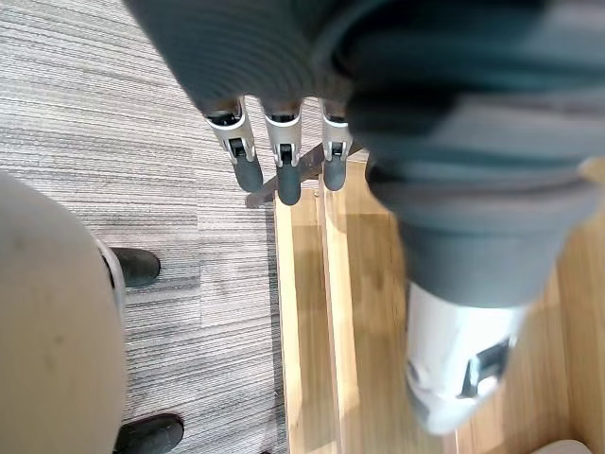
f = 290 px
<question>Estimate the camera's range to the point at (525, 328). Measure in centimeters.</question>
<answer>roughly 26.2 cm</answer>
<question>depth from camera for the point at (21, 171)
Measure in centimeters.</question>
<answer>roughly 42.3 cm</answer>
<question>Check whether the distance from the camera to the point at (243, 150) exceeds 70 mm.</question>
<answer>yes</answer>
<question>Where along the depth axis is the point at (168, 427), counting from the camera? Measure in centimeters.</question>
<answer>roughly 47.0 cm</answer>
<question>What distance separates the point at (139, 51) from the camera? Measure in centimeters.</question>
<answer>roughly 51.5 cm</answer>
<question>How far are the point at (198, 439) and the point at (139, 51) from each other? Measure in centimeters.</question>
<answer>roughly 70.0 cm</answer>
